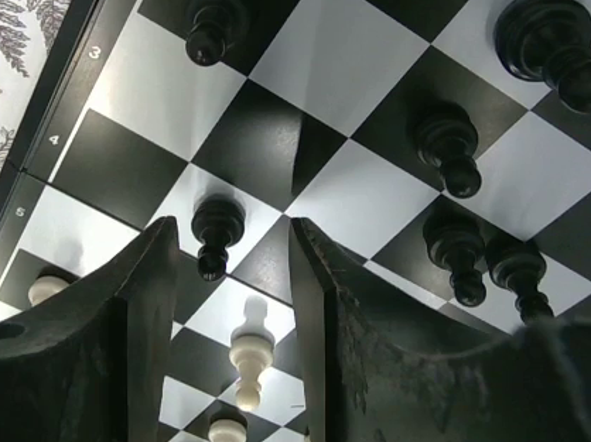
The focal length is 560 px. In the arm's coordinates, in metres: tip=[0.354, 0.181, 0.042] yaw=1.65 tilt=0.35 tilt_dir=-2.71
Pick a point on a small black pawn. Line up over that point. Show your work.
Small black pawn: pixel (219, 219)
Spot straight below the gripper: (236, 203)
Offset right in the picture ~ -0.005 m
Offset up in the picture ~ -0.004 m
Picture right, in the arm's axes = (cos(yaw), sin(yaw)) = (cos(1.65), sin(1.65)) = (-0.079, 0.997)
Picture up, in the arm's axes = (-sin(yaw), cos(yaw)) = (-0.997, -0.079)
Move = offset right * picture right + offset up * picture up = -0.005 * (-0.079, 0.997) + (-0.004) * (-0.997, -0.079) = (0.004, -0.005) m
Target = tip + move = (0.354, 0.181) + (0.004, -0.005) = (0.358, 0.176) m
Length of the move = sqrt(0.004**2 + (-0.005)**2) = 0.006 m
Lined up to begin with (within 0.02 m)? 0.006 < 0.02, so yes
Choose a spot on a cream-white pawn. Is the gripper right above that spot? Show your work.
Cream-white pawn: pixel (225, 432)
Spot straight below the gripper: (236, 203)
Offset right in the picture ~ -0.006 m
Offset up in the picture ~ -0.119 m
Picture right, in the arm's axes = (cos(yaw), sin(yaw)) = (cos(1.65), sin(1.65)) = (-0.079, 0.997)
Picture up, in the arm's axes = (-sin(yaw), cos(yaw)) = (-0.997, -0.079)
Move = offset right * picture right + offset up * picture up = -0.006 * (-0.079, 0.997) + (-0.119) * (-0.997, -0.079) = (0.119, 0.003) m
Target = tip + move = (0.354, 0.181) + (0.119, 0.003) = (0.473, 0.184) m
Length of the move = sqrt(0.119**2 + 0.003**2) = 0.119 m
Lined up (within 0.02 m)? 0.119 >= 0.02, so no
